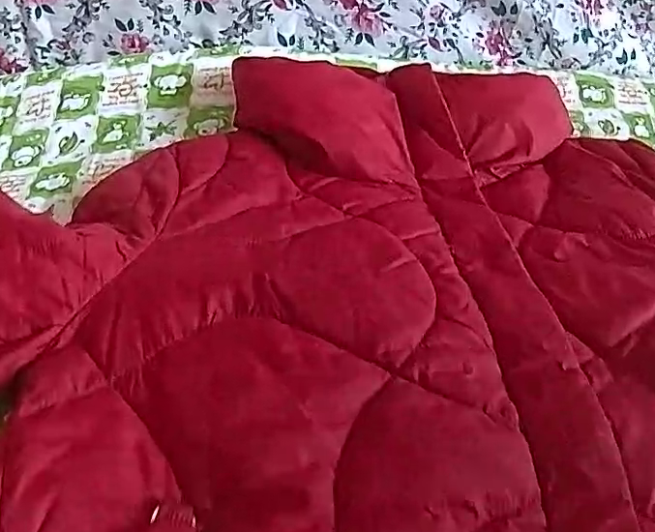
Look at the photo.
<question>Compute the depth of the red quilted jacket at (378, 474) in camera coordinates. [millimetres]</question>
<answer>217 millimetres</answer>
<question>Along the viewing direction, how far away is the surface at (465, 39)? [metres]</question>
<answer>0.539 metres</answer>
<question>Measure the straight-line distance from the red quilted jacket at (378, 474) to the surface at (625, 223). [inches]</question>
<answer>9.9 inches</answer>
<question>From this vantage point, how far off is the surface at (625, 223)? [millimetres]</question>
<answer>359 millimetres</answer>
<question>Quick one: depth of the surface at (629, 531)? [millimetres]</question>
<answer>201 millimetres</answer>
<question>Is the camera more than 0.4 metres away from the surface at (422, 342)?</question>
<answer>no</answer>
